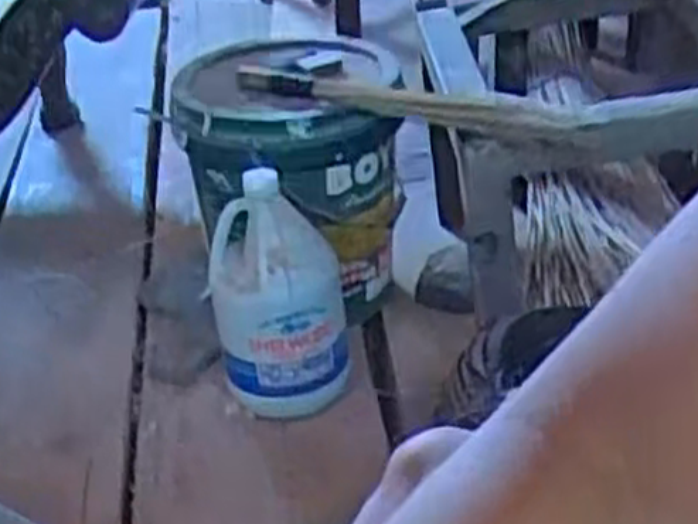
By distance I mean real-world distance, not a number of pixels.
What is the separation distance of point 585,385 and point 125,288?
1301 millimetres

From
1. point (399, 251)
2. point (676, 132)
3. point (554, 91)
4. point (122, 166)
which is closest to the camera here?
point (676, 132)

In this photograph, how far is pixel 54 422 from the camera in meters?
1.388

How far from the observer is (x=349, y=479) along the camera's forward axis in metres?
1.287

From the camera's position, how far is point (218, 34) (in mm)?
2752

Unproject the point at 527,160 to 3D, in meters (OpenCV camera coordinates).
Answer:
(0.191, -0.109, 1.223)

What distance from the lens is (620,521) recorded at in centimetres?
30.7

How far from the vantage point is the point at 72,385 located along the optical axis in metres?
1.440

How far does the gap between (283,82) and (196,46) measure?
1350 millimetres

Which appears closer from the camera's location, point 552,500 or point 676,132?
point 552,500

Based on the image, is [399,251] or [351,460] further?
[399,251]

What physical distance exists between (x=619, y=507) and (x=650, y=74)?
1.469m

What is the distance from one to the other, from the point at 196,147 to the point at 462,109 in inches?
14.58

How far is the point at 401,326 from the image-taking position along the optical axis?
1.496 meters

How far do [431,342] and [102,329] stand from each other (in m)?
0.447

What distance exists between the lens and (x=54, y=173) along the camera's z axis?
201.1 cm

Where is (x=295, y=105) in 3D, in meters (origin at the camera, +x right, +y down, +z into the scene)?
(-0.065, -0.186, 1.340)

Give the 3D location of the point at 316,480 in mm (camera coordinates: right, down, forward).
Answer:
(-38, 252, 1284)

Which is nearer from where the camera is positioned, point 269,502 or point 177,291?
point 269,502

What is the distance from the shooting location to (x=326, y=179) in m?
1.382

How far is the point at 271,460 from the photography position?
4.263ft

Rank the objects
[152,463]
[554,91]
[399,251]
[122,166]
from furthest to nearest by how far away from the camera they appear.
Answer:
[122,166] > [554,91] > [399,251] > [152,463]

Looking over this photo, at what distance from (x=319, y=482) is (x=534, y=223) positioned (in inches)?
21.02
